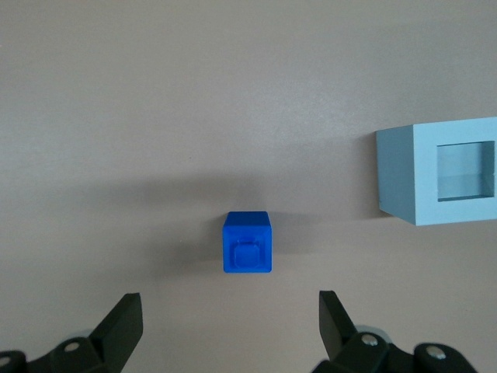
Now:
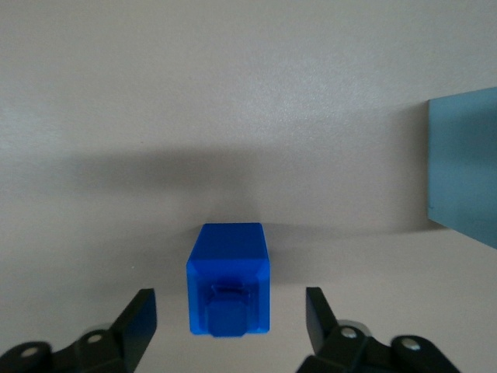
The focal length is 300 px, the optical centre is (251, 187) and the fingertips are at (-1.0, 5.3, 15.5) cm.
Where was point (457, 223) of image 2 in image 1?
[397, 212]
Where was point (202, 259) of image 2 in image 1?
[231, 225]
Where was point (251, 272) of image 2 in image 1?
[261, 232]
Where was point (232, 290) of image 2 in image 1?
[249, 242]
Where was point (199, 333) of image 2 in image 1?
[230, 271]
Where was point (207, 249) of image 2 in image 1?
[234, 222]
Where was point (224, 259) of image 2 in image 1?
[244, 225]
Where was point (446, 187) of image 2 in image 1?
[387, 187]
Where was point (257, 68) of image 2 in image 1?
[264, 111]
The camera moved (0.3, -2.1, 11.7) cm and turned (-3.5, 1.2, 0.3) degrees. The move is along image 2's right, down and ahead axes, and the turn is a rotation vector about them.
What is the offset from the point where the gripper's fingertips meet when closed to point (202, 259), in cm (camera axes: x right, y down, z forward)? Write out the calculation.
Match in image 1: (231, 225)
Lens distortion: small
Corrected for the turn = (231, 225) rotated by (3.5, -1.2, -0.3) degrees = (225, 207)
Disparity in y = 207 - 259 = -52 px
Pixels from centre = 207 - 187 = 20 px
Depth = (focal length * move down - pixels from centre * move ahead) / disparity = (300 * (-2.1) - 20 * 11.7) / (-52) = (-630 - 234) / (-52) = -864 / (-52) = 16.6 cm
Right of the camera = (x - centre x) * depth / focal length = (202 - 251) * 16.6 / 300 = -2.7 cm
Down from the camera = (y - centre y) * depth / focal length = (259 - 187) * 16.6 / 300 = 4.0 cm
Offset = (right, down, depth) - fingertips = (-2.7, 4.0, 16.6) - (-1.0, 5.3, 15.5) = (-1.7, -1.3, 1.1) cm
Between the fingers? maybe
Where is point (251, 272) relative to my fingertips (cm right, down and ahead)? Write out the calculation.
Match in image 1: (261, 232)
Lens distortion: small
Corrected for the turn = (261, 232) rotated by (3.5, -1.2, -0.3) degrees = (255, 213)
Disparity in y = 213 - 272 = -59 px
Pixels from centre = 213 - 187 = 26 px
Depth = (focal length * move down - pixels from centre * move ahead) / disparity = (300 * (-2.1) - 26 * 11.7) / (-59) = (-630 - 304.2) / (-59) = -934.2 / (-59) = 15.8 cm
Right of the camera = (x - centre x) * depth / focal length = (251 - 251) * 15.8 / 300 = 0.0 cm
Down from the camera = (y - centre y) * depth / focal length = (272 - 187) * 15.8 / 300 = 4.5 cm
Offset = (right, down, depth) - fingertips = (0.0, 4.5, 15.8) - (-1.0, 5.3, 15.5) = (1.0, -0.8, 0.3) cm
Between the fingers? yes
